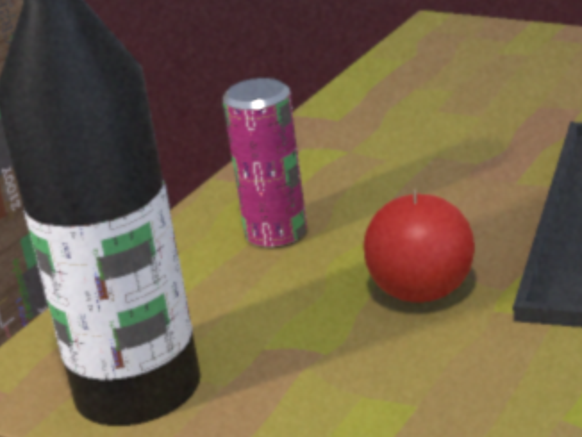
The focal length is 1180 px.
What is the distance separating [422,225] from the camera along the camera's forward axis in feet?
2.789

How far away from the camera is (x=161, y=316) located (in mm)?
785

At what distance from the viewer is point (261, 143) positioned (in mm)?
936

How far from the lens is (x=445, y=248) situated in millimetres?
848

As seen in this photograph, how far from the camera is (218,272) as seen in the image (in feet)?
3.174

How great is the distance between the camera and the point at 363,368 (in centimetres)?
83.2

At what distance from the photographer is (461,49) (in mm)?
1320

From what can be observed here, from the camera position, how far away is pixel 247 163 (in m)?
0.949

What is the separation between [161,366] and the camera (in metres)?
0.799
